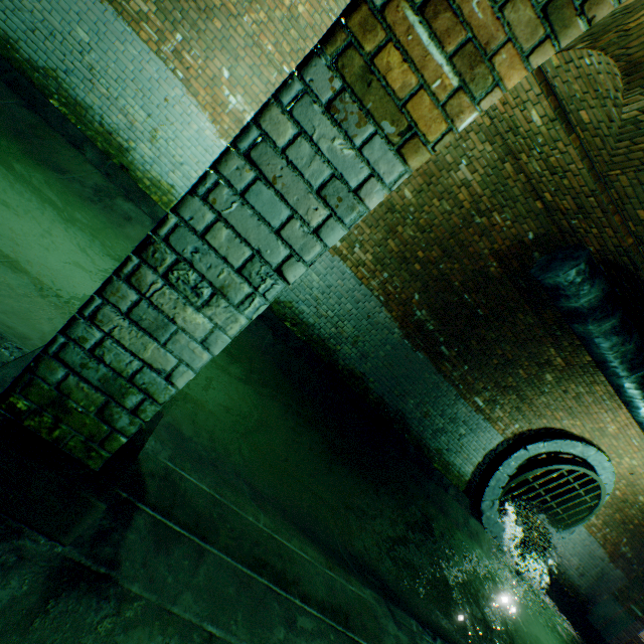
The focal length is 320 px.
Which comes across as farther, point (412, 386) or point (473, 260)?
point (412, 386)

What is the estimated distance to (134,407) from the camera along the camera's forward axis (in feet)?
3.85

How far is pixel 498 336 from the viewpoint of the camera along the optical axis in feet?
22.0

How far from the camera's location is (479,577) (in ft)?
21.4

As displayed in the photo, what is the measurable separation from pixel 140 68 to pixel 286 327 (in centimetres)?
469

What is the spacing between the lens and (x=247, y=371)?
4.93 meters

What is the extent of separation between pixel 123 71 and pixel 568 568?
15.7 meters

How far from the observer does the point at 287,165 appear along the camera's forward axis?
1.02 m

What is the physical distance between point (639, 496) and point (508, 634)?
5926 mm

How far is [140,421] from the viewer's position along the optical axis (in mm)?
1190

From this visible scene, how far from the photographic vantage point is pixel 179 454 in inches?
79.3

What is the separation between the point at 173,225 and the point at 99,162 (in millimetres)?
5573

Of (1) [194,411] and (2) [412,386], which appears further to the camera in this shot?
(2) [412,386]

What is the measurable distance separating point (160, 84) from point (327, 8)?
2.73m

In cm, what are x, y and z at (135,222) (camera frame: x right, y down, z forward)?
(-295, -157, 509)

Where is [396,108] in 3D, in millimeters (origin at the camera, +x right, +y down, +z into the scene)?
(234, -667, 1005)

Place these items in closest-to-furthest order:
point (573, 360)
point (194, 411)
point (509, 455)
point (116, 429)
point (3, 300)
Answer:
point (116, 429), point (3, 300), point (194, 411), point (573, 360), point (509, 455)

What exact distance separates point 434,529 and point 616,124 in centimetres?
678

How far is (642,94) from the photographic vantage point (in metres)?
2.38

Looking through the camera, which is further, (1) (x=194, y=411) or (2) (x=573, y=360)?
(2) (x=573, y=360)

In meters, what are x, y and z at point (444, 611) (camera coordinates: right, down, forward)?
(1.47, 3.47, 3.87)

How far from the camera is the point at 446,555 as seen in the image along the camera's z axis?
590 cm

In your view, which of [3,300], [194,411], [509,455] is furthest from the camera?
[509,455]
